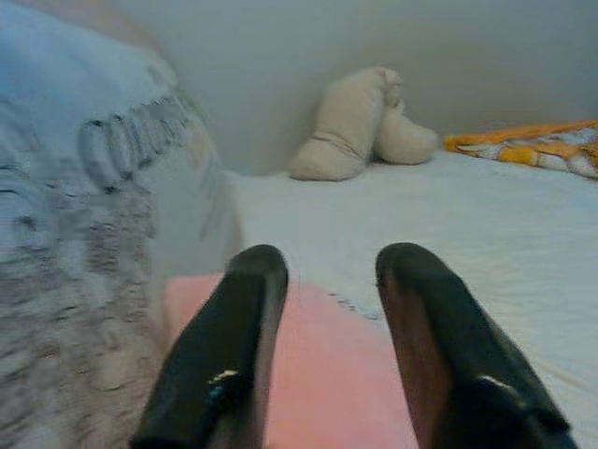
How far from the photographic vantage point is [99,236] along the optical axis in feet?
0.832

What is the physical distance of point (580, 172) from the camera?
992mm

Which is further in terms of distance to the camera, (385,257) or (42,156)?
(42,156)

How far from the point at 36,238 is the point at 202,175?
441 mm

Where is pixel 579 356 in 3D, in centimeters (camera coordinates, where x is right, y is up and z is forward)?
(31.8, -15.1, 43.7)

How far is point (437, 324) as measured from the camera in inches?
2.64

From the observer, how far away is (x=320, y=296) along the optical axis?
1.143 ft

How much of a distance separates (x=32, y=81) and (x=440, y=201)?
82.2 cm

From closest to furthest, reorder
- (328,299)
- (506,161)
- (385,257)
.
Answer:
(385,257) < (328,299) < (506,161)

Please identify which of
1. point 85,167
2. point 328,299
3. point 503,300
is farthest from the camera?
point 503,300

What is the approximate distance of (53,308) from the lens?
189 mm

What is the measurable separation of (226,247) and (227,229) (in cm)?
5.7

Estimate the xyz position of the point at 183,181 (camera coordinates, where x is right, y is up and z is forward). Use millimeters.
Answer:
(-153, 55, 493)

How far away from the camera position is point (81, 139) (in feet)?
0.877

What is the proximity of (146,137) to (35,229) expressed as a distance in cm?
23.7

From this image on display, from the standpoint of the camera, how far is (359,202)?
922 millimetres

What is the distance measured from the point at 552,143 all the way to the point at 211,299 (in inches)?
59.49

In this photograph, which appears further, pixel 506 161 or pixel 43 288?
pixel 506 161

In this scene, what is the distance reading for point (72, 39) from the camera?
336 mm

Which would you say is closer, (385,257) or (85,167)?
(385,257)

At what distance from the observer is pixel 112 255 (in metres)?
0.264

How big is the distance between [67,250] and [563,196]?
99.1 centimetres

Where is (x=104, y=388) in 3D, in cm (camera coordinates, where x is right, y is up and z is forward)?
(-10.5, -8.7, 20.2)
